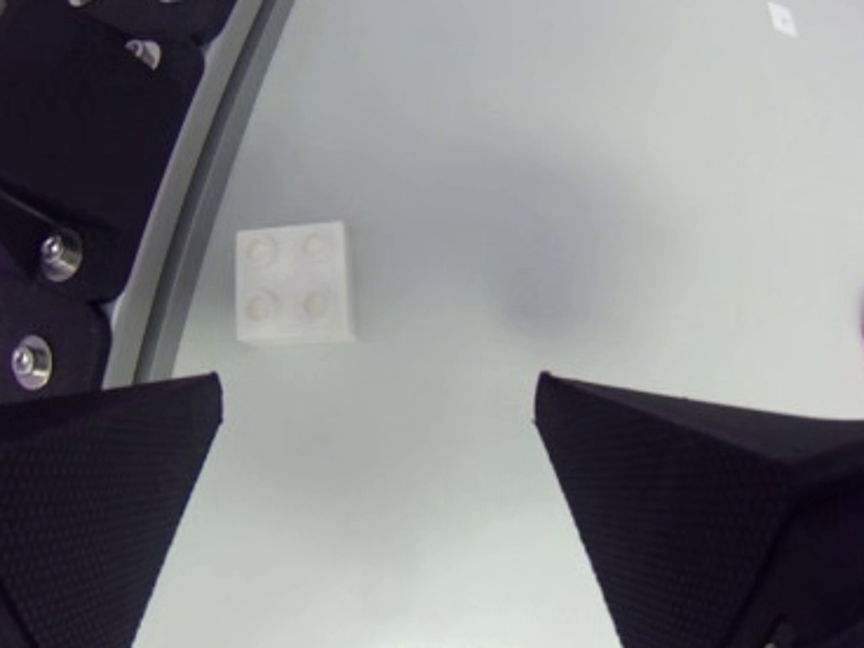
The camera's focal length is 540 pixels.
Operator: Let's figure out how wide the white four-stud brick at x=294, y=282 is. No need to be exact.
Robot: 3 cm
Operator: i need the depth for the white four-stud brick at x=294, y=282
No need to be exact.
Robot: 14 cm
